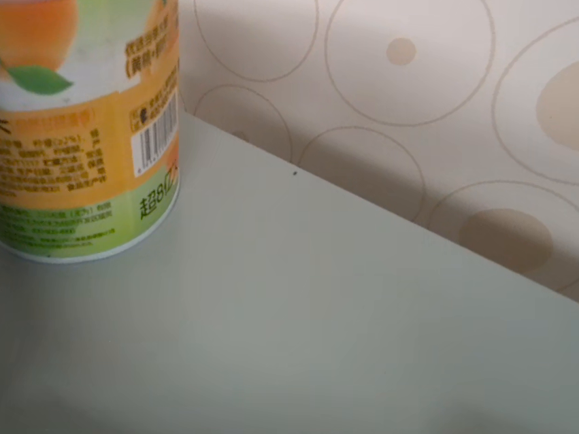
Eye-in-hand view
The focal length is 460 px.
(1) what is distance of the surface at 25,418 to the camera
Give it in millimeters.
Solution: Approximately 99 millimeters
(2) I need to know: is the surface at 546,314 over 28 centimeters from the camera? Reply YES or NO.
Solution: NO
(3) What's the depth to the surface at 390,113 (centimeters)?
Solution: Approximately 36.2 centimeters
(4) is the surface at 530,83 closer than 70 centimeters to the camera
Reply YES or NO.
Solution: YES
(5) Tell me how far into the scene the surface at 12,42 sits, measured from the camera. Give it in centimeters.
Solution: Approximately 8.5 centimeters
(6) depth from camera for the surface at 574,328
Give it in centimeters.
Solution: Approximately 15.1 centimeters
